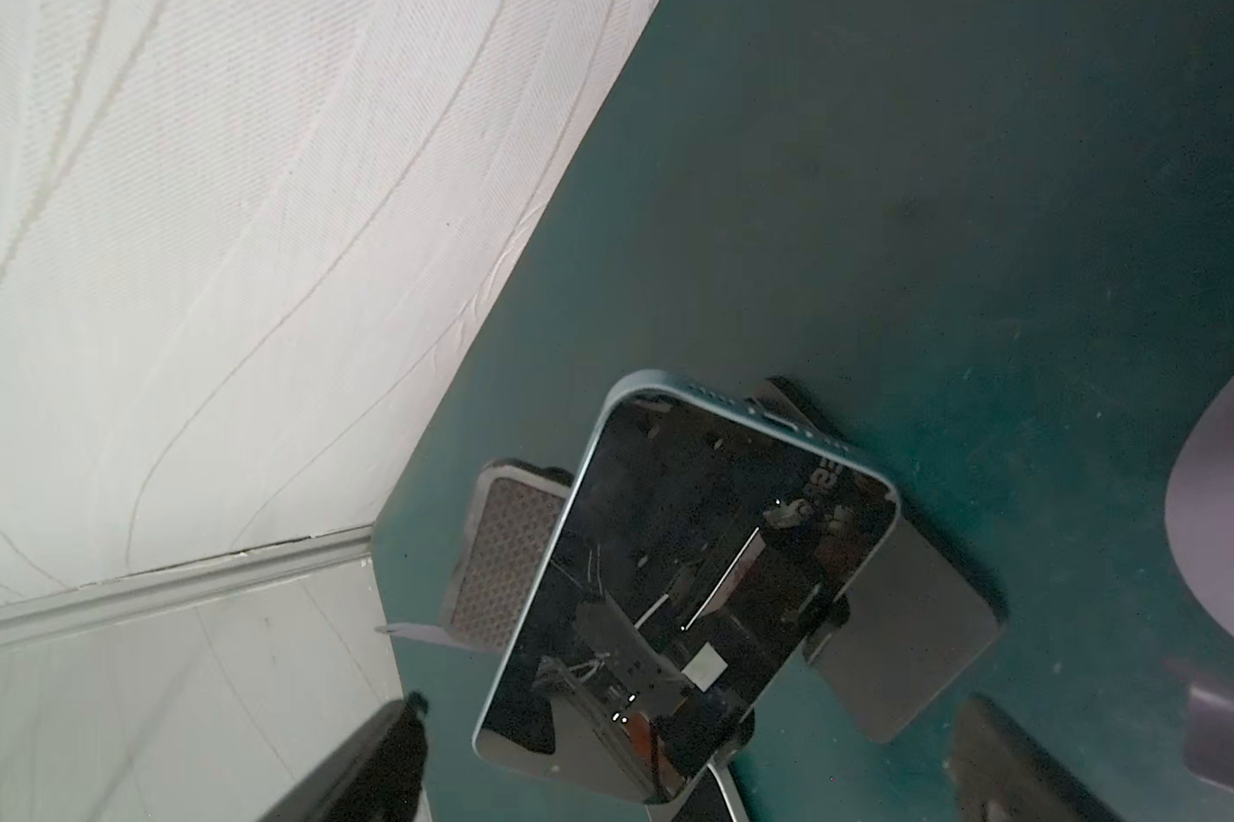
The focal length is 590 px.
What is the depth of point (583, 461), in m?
0.128
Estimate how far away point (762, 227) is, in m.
0.235
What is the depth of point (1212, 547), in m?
0.141
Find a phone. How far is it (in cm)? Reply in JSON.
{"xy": [725, 516], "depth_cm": 13.4}
